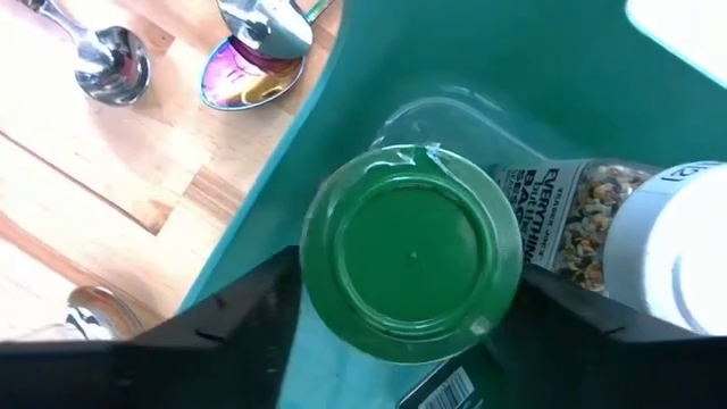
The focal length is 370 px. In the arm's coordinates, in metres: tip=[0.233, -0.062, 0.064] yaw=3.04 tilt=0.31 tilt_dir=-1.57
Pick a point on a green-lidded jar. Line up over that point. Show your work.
Green-lidded jar: at (411, 256)
Spot straight below the gripper: (397, 265)
Offset right in the picture ≈ 0.001 m
Offset up in the picture ≈ 0.008 m
Picture right, in the arm's axes = (cos(yaw), sin(yaw)) = (cos(3.04), sin(3.04)) = (-0.995, 0.101)
Picture up, in the arm's axes = (-sin(yaw), cos(yaw)) = (-0.101, -0.995)
Move = offset right · picture right + offset up · picture up = 0.001 · (-0.995, 0.101) + 0.008 · (-0.101, -0.995) = (-0.002, -0.008) m
Target = tip + move = (0.233, -0.062) + (-0.002, -0.008) = (0.231, -0.070) m
Distance to move = √((-0.002)² + (-0.008)²) = 0.008 m
Lined up before moving (within 0.02 m)? 0.008 < 0.02, so yes
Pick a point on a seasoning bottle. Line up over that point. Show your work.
Seasoning bottle: at (591, 216)
Spot straight below the gripper: (397, 265)
Offset right in the picture ≈ 0.053 m
Offset up in the picture ≈ 0.014 m
Picture right, in the arm's axes = (cos(yaw), sin(yaw)) = (cos(3.04), sin(3.04)) = (-0.995, 0.101)
Picture up, in the arm's axes = (-sin(yaw), cos(yaw)) = (-0.101, -0.995)
Move = offset right · picture right + offset up · picture up = 0.053 · (-0.995, 0.101) + 0.014 · (-0.101, -0.995) = (-0.054, -0.009) m
Target = tip + move = (0.233, -0.062) + (-0.054, -0.009) = (0.179, -0.071) m
Distance to move = √((-0.054)² + (-0.009)²) = 0.055 m
Lined up before moving (within 0.02 m)? 0.055 ≥ 0.02, so no
